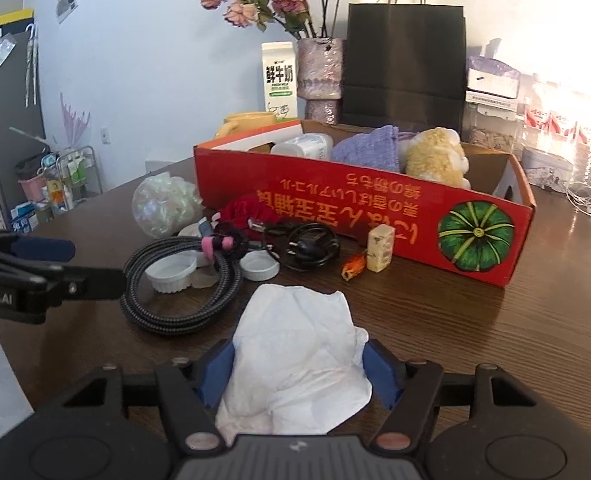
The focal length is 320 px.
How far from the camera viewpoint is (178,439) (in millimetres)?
52

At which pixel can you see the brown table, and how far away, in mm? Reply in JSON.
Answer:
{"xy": [495, 348], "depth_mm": 169}

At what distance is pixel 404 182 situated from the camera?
0.230 m

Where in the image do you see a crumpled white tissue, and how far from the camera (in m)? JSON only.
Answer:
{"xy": [299, 348], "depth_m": 0.143}

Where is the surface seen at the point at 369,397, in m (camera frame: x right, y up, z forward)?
(0.031, -0.065, 0.122)

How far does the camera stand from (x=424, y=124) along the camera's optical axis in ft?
1.955

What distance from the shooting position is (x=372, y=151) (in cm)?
33.4

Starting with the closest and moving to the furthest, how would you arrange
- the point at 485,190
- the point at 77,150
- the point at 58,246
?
the point at 58,246, the point at 485,190, the point at 77,150

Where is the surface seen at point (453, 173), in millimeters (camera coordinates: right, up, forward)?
(138, 61, 258)

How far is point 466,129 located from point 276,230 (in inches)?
19.97

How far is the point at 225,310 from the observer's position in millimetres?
212

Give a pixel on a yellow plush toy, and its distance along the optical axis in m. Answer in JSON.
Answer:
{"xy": [434, 155], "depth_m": 0.264}

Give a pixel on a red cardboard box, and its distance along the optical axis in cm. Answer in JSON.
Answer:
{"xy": [342, 203], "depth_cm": 26.8}

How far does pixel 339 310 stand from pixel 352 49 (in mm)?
640

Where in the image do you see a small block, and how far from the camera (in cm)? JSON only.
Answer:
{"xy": [380, 247], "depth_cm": 23.5}

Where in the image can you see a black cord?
(312, 245)

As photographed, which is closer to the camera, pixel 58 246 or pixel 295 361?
pixel 295 361

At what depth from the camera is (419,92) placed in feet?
1.889

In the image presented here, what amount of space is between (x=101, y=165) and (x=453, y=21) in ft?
5.854

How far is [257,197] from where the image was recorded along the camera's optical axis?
316 mm

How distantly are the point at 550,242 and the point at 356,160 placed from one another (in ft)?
0.817

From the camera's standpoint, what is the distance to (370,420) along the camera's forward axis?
12.5cm

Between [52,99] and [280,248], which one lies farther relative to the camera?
[52,99]
